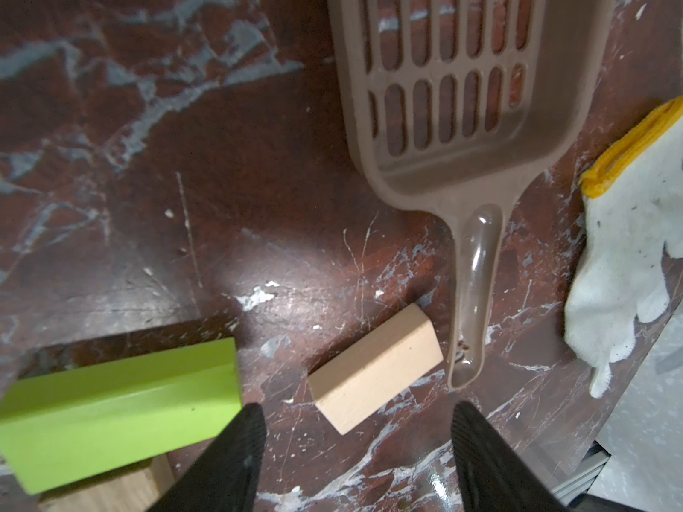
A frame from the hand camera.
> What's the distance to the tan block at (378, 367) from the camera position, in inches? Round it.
5 in
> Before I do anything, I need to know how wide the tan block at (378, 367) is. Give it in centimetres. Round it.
3 cm
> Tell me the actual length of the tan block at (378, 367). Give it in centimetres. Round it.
6 cm
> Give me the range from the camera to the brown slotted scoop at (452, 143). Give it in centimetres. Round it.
11 cm
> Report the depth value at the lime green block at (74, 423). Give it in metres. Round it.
0.08 m
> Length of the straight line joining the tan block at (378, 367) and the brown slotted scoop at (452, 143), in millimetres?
91 mm
